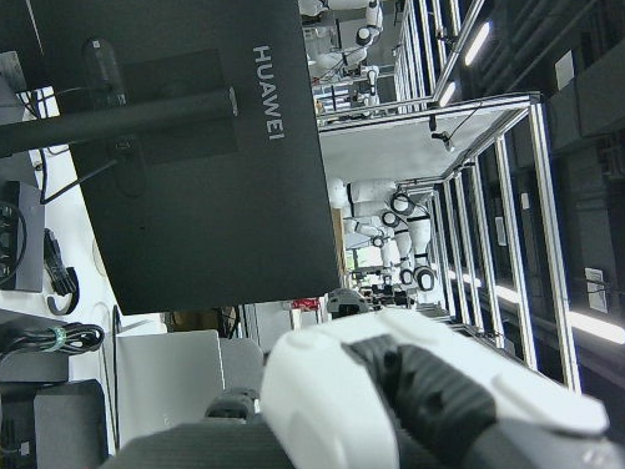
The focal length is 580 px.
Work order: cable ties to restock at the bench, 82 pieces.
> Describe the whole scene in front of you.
I see the back of a dark panel with a brand name on it, next to a light surface holding cables and dark items. Beyond it are several white robot arms and metal frames in an indoor space with bright strip lights. A blurry white and black object is close to the camera at the bottom.
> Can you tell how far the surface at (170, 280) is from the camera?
76.6 centimeters
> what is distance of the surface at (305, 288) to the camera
74.1 centimeters
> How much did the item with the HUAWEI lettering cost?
I can't tell its price from this photo.
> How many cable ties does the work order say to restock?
The work order says to restock 82 pieces.
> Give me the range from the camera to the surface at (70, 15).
67.7 centimeters
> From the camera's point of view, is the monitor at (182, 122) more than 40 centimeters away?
Yes
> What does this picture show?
It shows a tilted view of an indoor robotics workspace, with the back of a large dark screen, white robot arms and metal framing.
